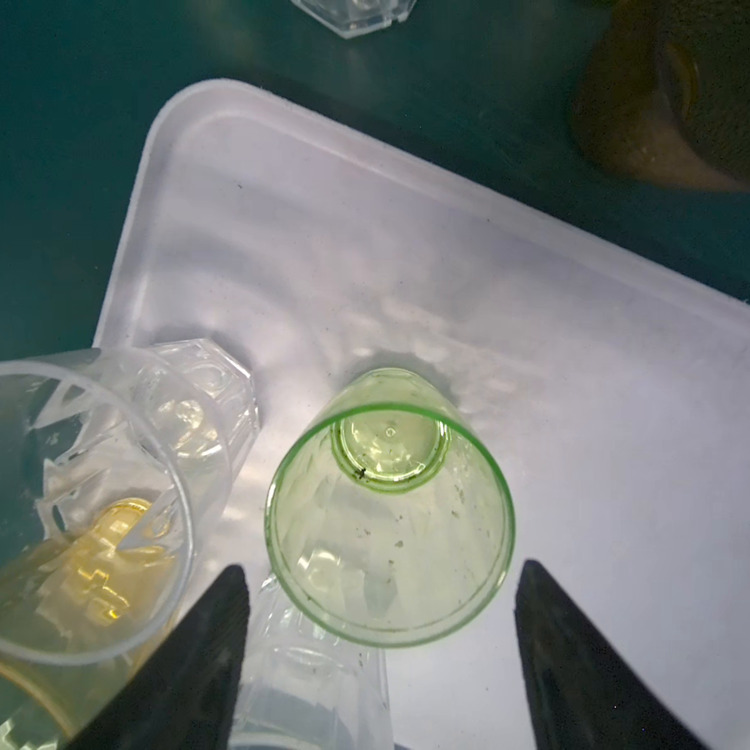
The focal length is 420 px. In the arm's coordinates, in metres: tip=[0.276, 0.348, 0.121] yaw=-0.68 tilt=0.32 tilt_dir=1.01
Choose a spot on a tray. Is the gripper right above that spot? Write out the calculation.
Tray: pixel (682, 455)
Spot straight below the gripper: (382, 438)
Error right in the picture ≈ 0.139 m
Error up in the picture ≈ -0.007 m
Picture right, in the arm's axes = (cos(yaw), sin(yaw)) = (cos(-0.68), sin(-0.68)) = (0.778, -0.629)
Picture up, in the arm's axes = (-sin(yaw), cos(yaw)) = (0.629, 0.778)
Move = error right × picture right + error up × picture up = 0.139 × (0.778, -0.629) + (-0.007) × (0.629, 0.778) = (0.104, -0.093) m
New position = tip + move = (0.276, 0.348) + (0.104, -0.093) = (0.380, 0.255) m
Length of the move = √(0.104² + (-0.093)²) = 0.140 m
Lined up (within 0.02 m)? 0.140 ≥ 0.02, so no
